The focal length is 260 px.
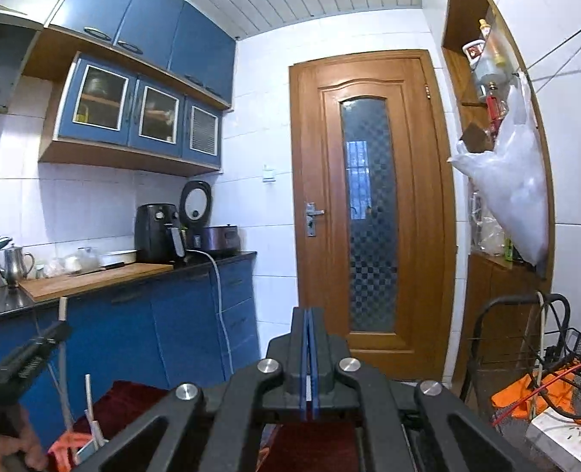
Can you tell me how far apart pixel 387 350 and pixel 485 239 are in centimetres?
80.5

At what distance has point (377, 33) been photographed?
1.208 m

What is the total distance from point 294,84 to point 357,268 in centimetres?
114.2

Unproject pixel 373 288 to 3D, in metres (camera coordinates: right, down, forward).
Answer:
(0.436, 0.276, 1.317)

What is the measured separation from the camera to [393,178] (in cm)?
124.9

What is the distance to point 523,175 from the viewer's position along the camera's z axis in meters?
0.356

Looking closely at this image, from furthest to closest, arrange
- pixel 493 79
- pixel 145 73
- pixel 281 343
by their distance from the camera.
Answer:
1. pixel 145 73
2. pixel 493 79
3. pixel 281 343

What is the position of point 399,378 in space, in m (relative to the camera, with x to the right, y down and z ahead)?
(0.623, 0.820, 1.258)

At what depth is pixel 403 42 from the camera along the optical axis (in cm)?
115.3

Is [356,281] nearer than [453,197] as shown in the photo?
No

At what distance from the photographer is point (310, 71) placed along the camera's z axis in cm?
136.7

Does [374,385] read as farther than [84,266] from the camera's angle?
No

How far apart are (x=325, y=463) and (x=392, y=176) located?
1.259 meters

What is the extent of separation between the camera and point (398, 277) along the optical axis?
49.84 inches

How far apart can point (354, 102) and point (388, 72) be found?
28.4cm

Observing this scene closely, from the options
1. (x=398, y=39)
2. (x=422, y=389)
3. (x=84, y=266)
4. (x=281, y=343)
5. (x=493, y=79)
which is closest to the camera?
(x=422, y=389)

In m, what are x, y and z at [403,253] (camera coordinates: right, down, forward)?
(0.572, 0.084, 1.250)

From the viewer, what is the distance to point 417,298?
4.024ft

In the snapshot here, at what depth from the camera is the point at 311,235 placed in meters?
1.412

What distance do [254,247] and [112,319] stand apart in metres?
0.983

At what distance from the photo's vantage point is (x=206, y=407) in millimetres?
64

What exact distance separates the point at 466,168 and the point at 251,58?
1675 mm

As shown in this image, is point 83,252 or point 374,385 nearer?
point 374,385
